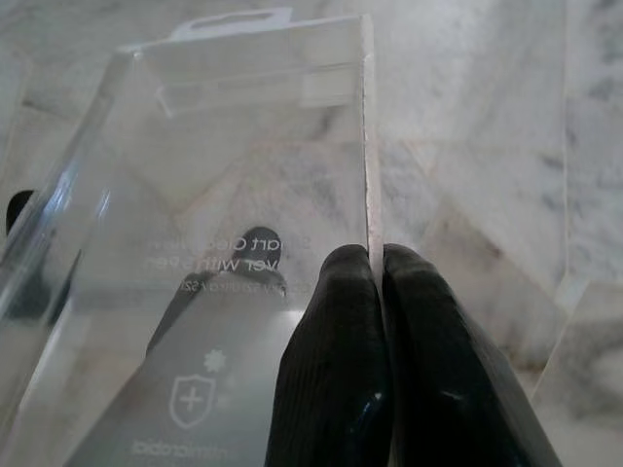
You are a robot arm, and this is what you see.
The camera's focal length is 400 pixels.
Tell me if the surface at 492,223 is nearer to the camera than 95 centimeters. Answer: Yes
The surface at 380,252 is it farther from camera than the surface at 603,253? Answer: No
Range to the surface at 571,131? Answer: 69.7 centimeters
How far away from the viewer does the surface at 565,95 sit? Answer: 69.1 centimeters
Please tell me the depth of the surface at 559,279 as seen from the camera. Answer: 70.6 centimeters
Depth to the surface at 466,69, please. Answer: 66.5 centimeters
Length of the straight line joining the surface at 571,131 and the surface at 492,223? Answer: 21.7 centimeters
